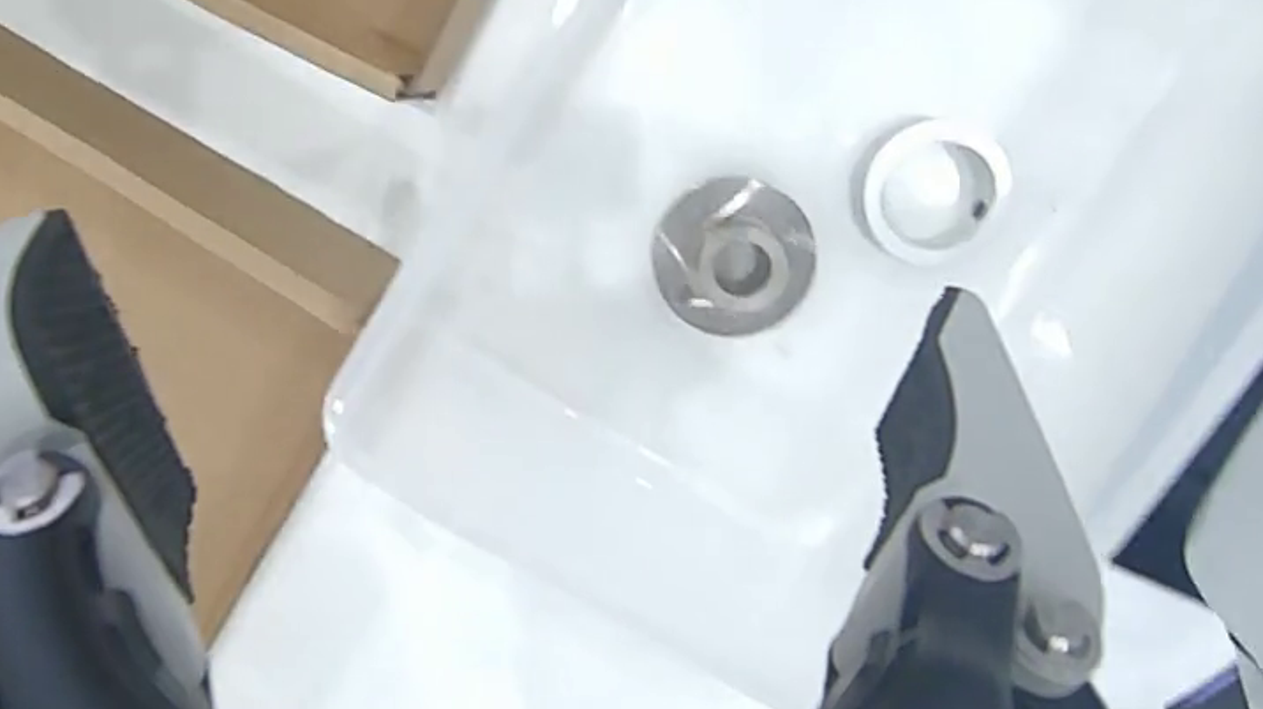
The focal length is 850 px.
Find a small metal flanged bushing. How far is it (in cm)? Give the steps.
Pixel: (736, 254)
Endpoints: (651, 257), (815, 257)
Apparent span = 815 − 651 = 164 px
Real span ≈ 5.5 cm
Distance from the camera = focal length × real span / apparent span = 850 × 5.5 / 164 = 28.5 cm
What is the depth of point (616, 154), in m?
0.30
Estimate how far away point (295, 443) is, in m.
0.33
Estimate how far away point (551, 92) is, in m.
0.30
